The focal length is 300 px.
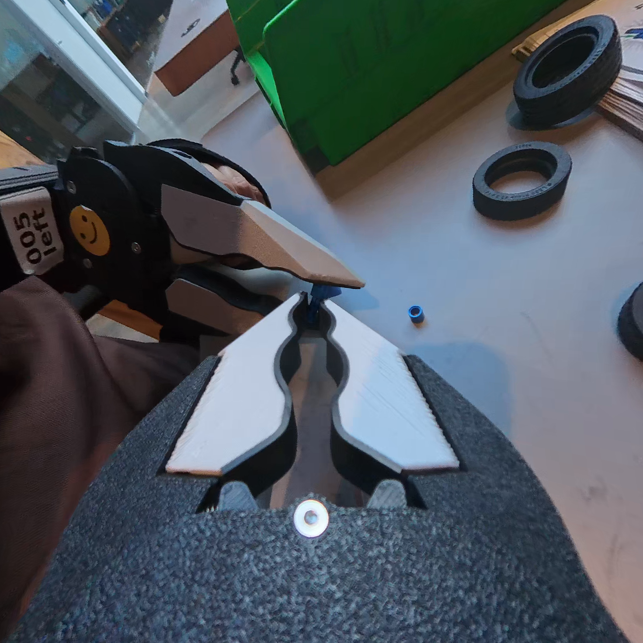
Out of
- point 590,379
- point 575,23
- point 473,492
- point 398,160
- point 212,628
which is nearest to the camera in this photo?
point 212,628

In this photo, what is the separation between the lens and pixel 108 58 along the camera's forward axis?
346.8cm

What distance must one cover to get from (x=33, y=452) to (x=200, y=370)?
13.2 centimetres

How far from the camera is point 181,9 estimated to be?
54.2 cm

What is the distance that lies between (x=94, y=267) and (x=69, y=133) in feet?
14.98

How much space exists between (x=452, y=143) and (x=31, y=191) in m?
0.25

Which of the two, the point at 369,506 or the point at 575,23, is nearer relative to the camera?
the point at 369,506

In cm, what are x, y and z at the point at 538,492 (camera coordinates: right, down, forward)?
(4.4, 3.5, 6.0)

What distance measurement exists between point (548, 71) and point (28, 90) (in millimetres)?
4688

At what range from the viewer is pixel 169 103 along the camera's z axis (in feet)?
9.83

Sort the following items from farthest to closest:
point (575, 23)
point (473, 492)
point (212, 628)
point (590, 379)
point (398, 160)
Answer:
point (398, 160) → point (575, 23) → point (590, 379) → point (473, 492) → point (212, 628)

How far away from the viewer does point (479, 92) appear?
0.22 m

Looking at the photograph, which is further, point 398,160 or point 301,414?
point 398,160

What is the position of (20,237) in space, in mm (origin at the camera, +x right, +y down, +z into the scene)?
(-138, -38, 134)

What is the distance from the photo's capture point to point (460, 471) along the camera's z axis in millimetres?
64

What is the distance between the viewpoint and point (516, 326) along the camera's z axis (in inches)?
5.58

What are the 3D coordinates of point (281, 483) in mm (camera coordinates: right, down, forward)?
(-22, 88, 158)

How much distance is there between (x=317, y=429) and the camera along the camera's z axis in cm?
16.2

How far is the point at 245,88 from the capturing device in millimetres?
419

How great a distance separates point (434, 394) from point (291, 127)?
0.22 meters

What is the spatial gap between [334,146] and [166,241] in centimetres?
16.0

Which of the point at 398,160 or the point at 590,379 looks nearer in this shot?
the point at 590,379

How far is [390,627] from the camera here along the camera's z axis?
3.9 cm
